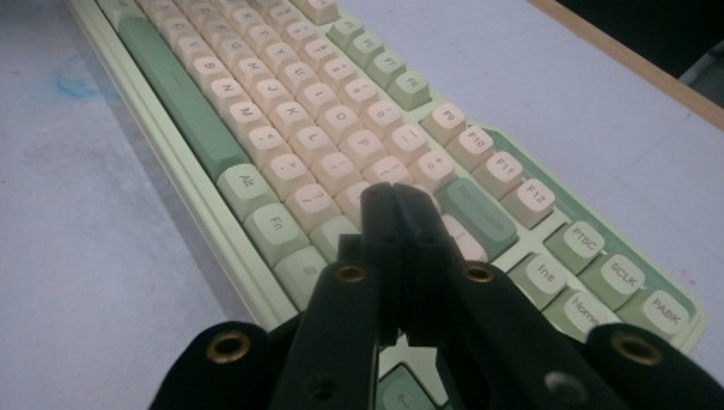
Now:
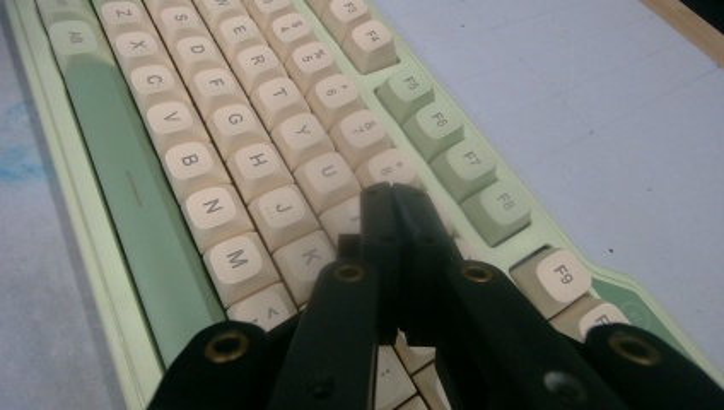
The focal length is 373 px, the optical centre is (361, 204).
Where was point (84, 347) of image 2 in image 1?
[145, 184]
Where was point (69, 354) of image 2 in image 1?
[135, 188]
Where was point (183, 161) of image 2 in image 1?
[205, 66]
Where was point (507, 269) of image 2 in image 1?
[418, 122]
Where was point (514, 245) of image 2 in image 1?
[422, 110]
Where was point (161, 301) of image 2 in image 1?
[202, 132]
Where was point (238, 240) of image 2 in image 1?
[246, 103]
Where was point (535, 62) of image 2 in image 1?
[444, 33]
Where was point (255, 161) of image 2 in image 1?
[252, 66]
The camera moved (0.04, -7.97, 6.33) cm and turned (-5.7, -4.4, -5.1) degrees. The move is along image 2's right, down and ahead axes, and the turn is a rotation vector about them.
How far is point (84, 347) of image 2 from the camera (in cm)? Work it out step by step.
Same point in image 1: (145, 184)
Lens distortion: small
Corrected for the turn = (145, 184) rotated by (5.7, 4.4, 5.1) degrees = (183, 131)
Shift in y = 131 - 347 = -216 px
Pixels from centre = 131 - 204 = -73 px
Depth = (focal length * move down - pixels from centre * move ahead) / shift = (373 * (-7.97) - (-73) * 6.33) / (-216) = (-2972.81 - (-462.09)) / (-216) = -2510.72 / (-216) = 11.6 cm
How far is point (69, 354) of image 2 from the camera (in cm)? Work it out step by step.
Same point in image 1: (135, 188)
Lens distortion: small
Corrected for the turn = (135, 188) rotated by (5.7, 4.4, 5.1) degrees = (174, 134)
Shift in y = 134 - 354 = -220 px
Pixels from centre = 134 - 204 = -70 px
Depth = (focal length * move down - pixels from centre * move ahead) / shift = (373 * (-7.97) - (-70) * 6.33) / (-220) = (-2972.81 - (-443.1)) / (-220) = -2529.71 / (-220) = 11.5 cm
